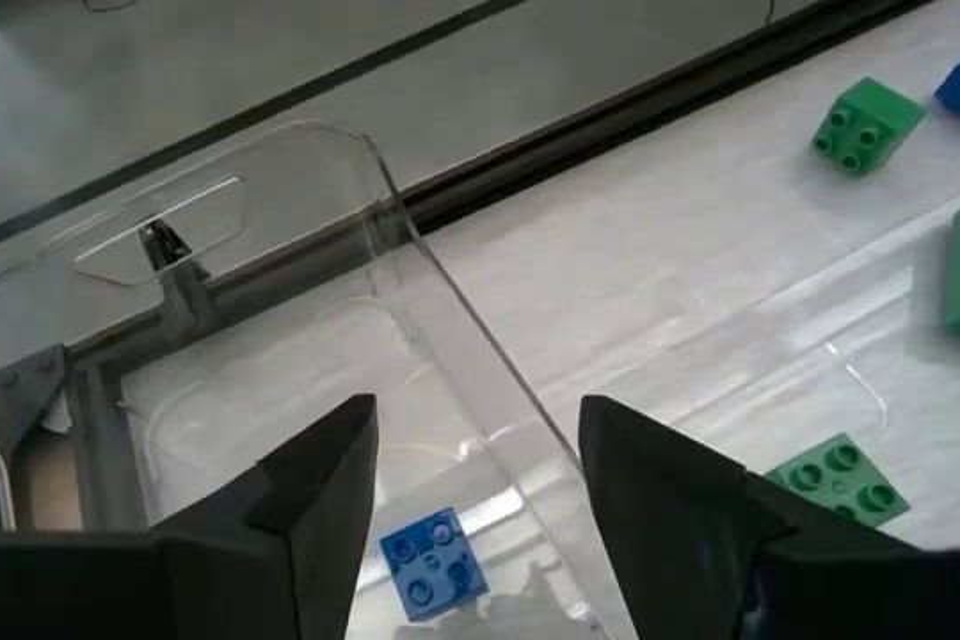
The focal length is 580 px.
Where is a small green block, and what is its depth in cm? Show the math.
Position in the image: (873, 118)
Endpoints: (834, 103), (896, 148)
Apparent size = √((896 − 834)² + (148 − 103)²) = 77 px
Physical size ≈ 3.5 cm
Depth = focal length × physical size / apparent size = 580 × 3.5 / 77 = 26.4 cm
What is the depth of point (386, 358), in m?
0.292
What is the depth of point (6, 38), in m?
2.313
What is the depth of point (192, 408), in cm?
29.7
